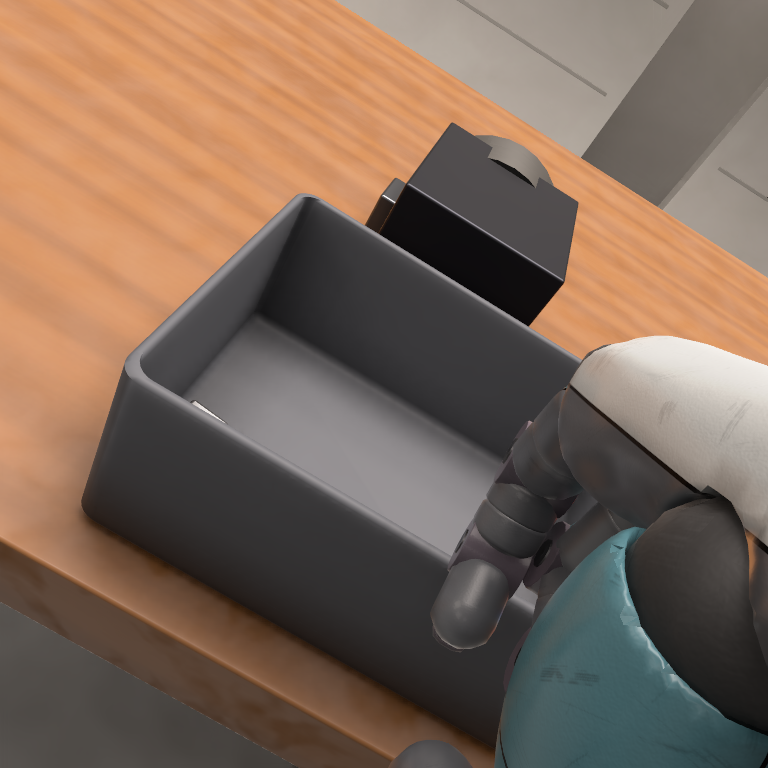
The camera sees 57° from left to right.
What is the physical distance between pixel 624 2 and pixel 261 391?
7.050 feet

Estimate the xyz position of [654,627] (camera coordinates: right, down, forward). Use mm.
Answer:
(34, 30, 89)

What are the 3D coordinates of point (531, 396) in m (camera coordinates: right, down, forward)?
(0.086, 0.007, 0.416)

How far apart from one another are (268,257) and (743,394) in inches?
11.99

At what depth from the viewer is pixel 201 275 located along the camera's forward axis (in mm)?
448

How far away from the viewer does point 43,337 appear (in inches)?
14.21

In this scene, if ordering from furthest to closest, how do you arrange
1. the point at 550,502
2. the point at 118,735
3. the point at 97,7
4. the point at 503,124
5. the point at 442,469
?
the point at 118,735, the point at 503,124, the point at 97,7, the point at 442,469, the point at 550,502

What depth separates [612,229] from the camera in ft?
2.731

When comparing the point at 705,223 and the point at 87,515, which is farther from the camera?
the point at 705,223

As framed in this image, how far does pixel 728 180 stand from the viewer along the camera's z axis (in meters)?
2.262

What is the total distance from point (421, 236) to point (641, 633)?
1.180 feet

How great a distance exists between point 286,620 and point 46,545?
0.340ft

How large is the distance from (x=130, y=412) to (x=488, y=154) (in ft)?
1.115

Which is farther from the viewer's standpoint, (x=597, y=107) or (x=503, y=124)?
(x=597, y=107)

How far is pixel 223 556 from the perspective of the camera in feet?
0.957

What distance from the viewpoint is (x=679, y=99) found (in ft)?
8.267

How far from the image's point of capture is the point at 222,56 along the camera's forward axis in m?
0.670

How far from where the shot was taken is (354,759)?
12.06 inches

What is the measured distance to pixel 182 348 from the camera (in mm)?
306

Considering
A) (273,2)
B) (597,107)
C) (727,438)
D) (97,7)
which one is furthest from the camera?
(597,107)

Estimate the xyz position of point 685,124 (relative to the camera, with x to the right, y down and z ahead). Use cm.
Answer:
(108.4, -93.3, 256.0)

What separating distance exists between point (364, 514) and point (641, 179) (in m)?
2.772

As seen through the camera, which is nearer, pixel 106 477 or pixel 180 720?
pixel 106 477
